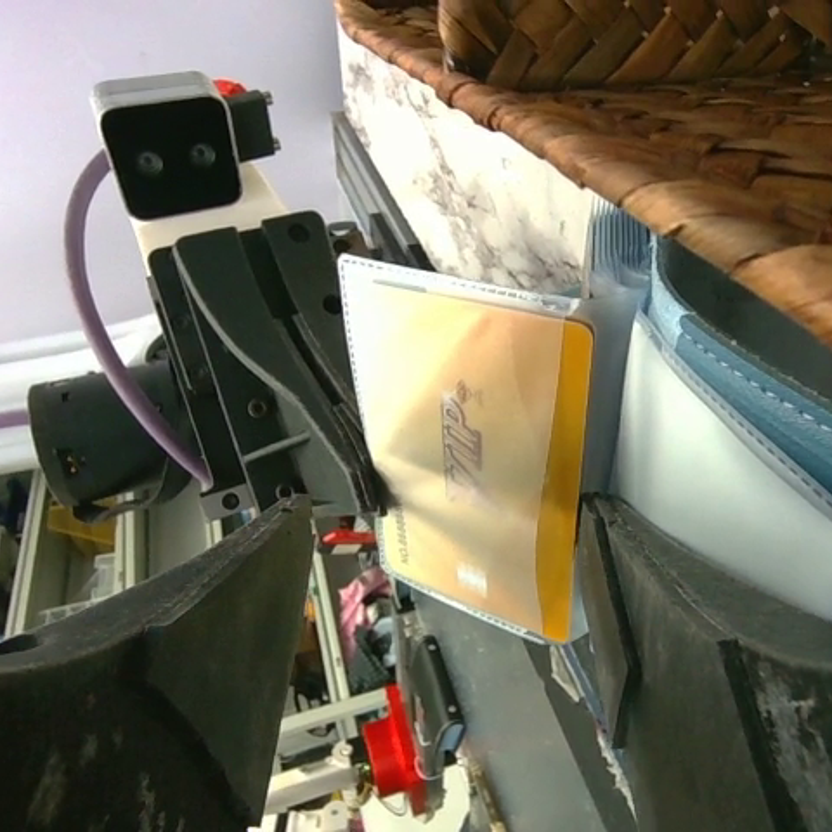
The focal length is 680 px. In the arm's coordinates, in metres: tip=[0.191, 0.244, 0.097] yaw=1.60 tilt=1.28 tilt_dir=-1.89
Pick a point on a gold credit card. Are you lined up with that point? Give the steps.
Gold credit card: pixel (470, 385)
Where the gripper would land, going straight down: (484, 502)
Gap right in the picture ≈ -0.004 m
Gap up in the picture ≈ 0.027 m
Picture right, in the arm's axes = (cos(yaw), sin(yaw)) = (cos(1.60), sin(1.60)) = (-0.029, 1.000)
Picture up, in the arm's axes = (-sin(yaw), cos(yaw)) = (-1.000, -0.029)
Move = gap right × picture right + gap up × picture up = -0.004 × (-0.029, 1.000) + 0.027 × (-1.000, -0.029) = (-0.027, -0.005) m
New position = tip + move = (0.191, 0.244) + (-0.027, -0.005) = (0.164, 0.239) m
Distance to move = √((-0.027)² + (-0.005)²) = 0.027 m
Lined up (within 0.02 m)? 0.027 ≥ 0.02, so no
